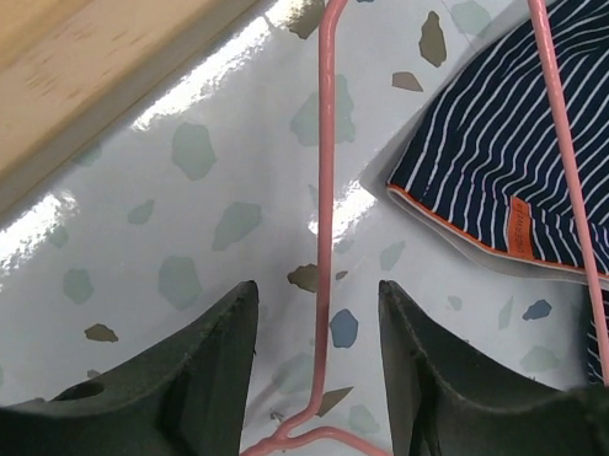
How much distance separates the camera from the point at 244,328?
0.407 feet

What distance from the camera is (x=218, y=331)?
0.10 metres

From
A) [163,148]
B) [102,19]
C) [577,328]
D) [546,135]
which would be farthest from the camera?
[577,328]

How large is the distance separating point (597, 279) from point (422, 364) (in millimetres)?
127

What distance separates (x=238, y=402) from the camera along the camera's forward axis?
117 millimetres

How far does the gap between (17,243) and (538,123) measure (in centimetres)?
19.5

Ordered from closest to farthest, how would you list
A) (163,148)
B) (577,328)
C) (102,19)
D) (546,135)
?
(102,19) < (163,148) < (546,135) < (577,328)

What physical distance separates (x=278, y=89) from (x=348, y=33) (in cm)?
3.3

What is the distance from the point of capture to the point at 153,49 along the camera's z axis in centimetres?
11.0

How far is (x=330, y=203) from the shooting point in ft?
0.58

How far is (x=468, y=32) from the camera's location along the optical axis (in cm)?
18.2

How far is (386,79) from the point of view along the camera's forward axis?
17.7cm

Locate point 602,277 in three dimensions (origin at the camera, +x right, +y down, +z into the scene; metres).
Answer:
(0.112, 0.019, 0.171)

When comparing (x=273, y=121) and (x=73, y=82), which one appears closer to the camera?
(x=73, y=82)

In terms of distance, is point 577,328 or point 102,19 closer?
point 102,19

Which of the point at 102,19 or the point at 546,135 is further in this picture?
the point at 546,135

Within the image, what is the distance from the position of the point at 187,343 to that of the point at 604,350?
0.616 ft

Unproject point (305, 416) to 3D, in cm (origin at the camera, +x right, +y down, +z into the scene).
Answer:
(0.1, 7.3, 18.9)

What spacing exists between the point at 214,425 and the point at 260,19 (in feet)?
0.42

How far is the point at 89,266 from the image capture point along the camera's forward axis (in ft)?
0.53

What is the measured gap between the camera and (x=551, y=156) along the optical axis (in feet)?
0.63

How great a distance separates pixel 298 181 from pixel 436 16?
8.4 cm

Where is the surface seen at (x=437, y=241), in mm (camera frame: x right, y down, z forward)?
(55, 6, 194)
